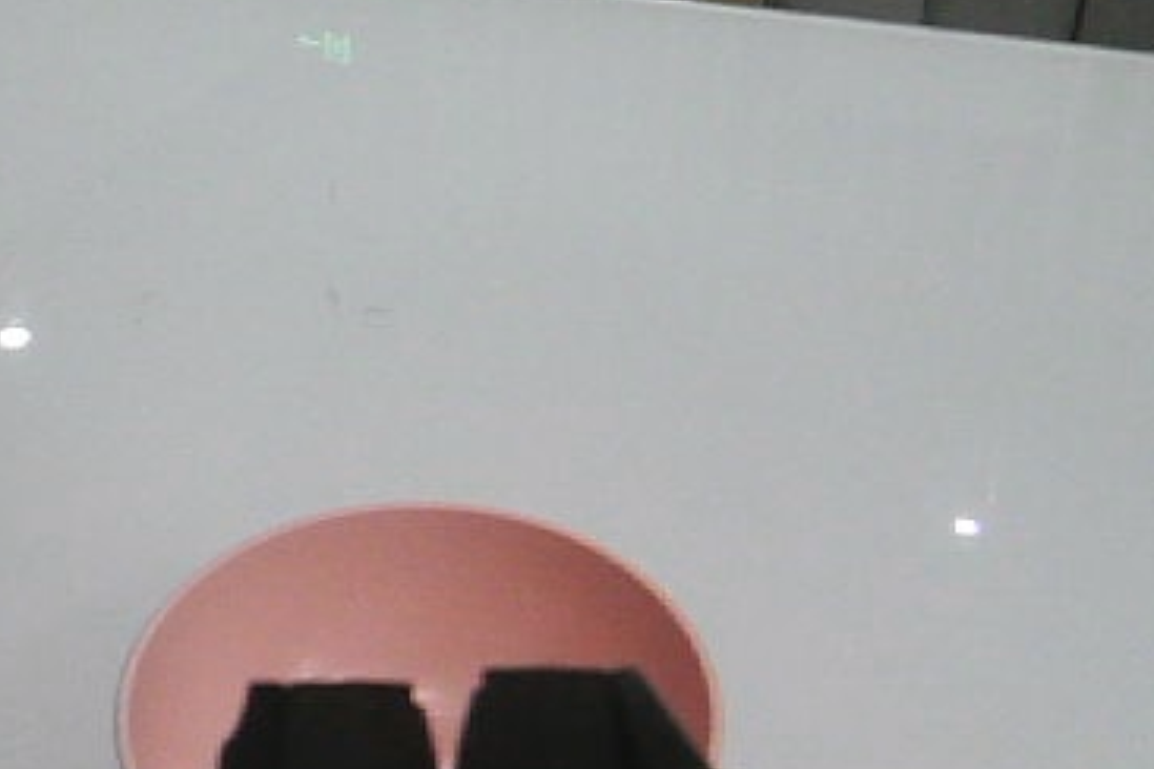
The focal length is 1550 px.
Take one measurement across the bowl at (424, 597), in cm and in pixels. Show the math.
Physical size: about 13.2 cm
Opposite edges: (122, 702), (675, 609)
Apparent size = sqrt((675 - 122)^2 + (702 - 609)^2) = 561 px
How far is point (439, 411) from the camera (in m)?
0.547
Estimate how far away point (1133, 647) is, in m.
0.446
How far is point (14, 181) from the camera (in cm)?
70.3
